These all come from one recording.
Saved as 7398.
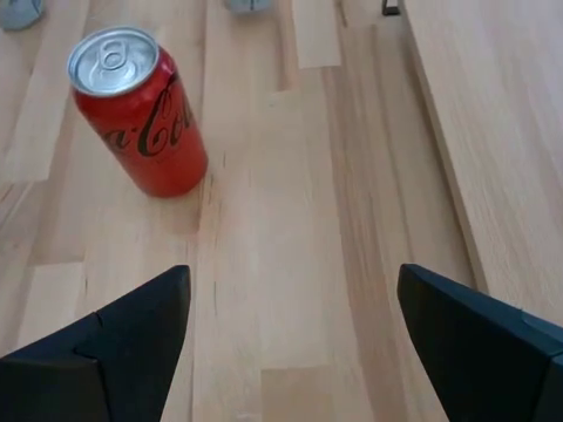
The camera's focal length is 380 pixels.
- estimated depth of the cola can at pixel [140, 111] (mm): 218
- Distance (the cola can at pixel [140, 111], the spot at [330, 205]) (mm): 159
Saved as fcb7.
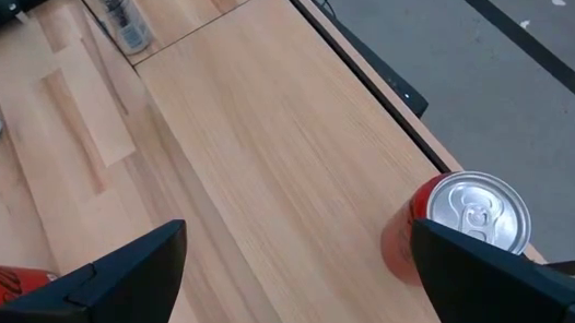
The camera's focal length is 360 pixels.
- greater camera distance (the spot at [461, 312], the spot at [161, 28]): spot at [161, 28]
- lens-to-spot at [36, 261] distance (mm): 376
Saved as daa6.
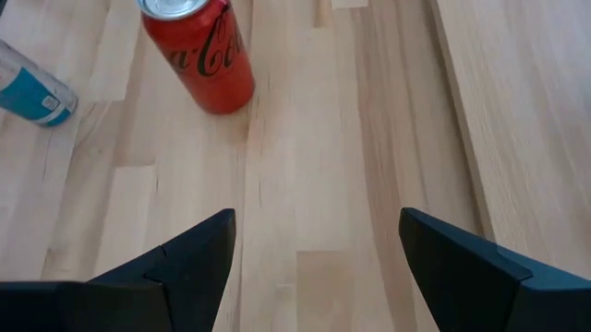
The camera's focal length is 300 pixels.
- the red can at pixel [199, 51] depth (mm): 217
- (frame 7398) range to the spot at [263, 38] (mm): 390
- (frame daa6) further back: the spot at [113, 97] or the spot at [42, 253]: spot at [113, 97]
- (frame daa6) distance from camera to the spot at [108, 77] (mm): 337
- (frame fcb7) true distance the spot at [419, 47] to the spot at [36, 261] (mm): 1448
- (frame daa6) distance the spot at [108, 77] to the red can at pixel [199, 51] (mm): 186
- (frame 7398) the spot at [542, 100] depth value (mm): 287
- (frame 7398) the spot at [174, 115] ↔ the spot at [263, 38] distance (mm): 198
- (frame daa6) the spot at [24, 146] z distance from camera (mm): 316
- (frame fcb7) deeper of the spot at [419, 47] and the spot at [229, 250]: spot at [419, 47]
